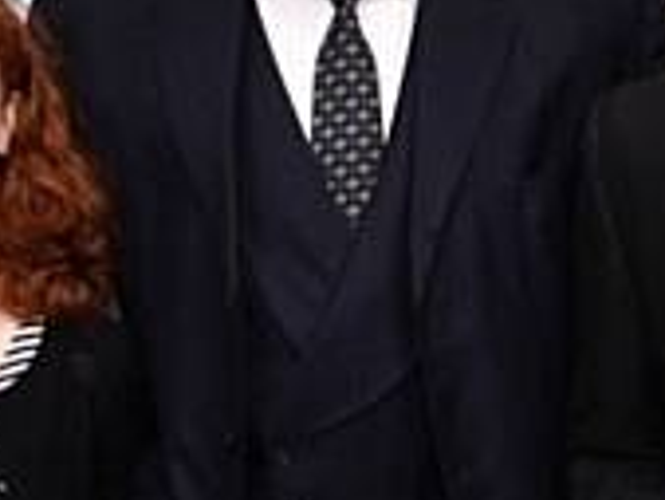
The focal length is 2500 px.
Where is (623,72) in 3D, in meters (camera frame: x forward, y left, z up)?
(2.42, -0.28, 0.17)

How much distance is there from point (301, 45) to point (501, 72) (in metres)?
0.19

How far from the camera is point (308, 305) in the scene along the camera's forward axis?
227 cm

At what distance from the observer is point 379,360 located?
226cm

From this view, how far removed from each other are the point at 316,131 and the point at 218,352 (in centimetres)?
22

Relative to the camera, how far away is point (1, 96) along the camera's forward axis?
91.4 inches

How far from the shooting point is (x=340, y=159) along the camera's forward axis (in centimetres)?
230

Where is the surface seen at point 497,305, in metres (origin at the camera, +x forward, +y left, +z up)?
(2.29, -0.15, -0.05)

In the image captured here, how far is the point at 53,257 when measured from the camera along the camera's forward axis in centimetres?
234

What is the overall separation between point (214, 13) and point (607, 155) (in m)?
0.41

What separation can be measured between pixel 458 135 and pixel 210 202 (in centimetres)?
23

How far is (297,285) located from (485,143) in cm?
22

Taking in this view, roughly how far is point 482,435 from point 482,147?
26cm

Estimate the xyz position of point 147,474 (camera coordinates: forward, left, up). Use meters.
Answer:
(2.35, 0.17, -0.21)

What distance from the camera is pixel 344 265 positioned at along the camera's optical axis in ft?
7.42

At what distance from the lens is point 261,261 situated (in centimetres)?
229

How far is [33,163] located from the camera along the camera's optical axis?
233 centimetres

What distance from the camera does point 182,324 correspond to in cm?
230
